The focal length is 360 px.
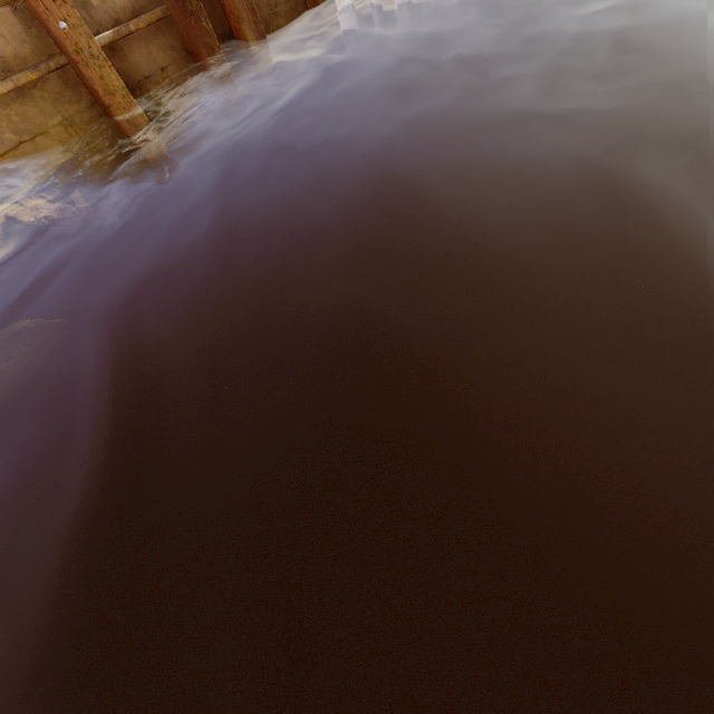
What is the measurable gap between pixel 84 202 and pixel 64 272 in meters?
1.48

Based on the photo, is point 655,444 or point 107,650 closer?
point 655,444

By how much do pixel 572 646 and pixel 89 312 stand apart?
16.2 feet

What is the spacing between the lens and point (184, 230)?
183 inches

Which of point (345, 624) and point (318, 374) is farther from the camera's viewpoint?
point (318, 374)

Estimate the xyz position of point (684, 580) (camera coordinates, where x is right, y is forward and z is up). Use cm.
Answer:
(130, 141, -89)

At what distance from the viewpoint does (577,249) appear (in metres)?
2.61

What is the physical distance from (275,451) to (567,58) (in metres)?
6.00

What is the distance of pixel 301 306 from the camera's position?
10.1 feet

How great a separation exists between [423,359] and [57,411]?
301 centimetres

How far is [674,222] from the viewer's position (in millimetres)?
2516

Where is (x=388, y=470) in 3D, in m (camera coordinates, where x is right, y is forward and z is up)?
(0.18, 2.00, -0.64)

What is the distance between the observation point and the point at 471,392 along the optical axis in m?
2.15

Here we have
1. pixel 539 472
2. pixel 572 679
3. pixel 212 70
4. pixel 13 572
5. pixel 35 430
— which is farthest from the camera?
pixel 212 70

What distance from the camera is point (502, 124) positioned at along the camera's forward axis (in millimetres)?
4043

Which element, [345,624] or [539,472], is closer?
[345,624]

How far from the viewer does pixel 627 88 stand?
3.77 meters

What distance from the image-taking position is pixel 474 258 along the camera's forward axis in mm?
2850

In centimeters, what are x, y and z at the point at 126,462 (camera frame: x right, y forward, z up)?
(-165, 256, -76)

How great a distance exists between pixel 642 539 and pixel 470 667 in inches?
35.4

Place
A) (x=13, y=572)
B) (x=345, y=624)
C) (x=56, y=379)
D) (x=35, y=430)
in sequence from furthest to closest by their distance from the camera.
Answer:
(x=56, y=379) → (x=35, y=430) → (x=13, y=572) → (x=345, y=624)

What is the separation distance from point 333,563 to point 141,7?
778cm

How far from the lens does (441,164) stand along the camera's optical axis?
3.88m
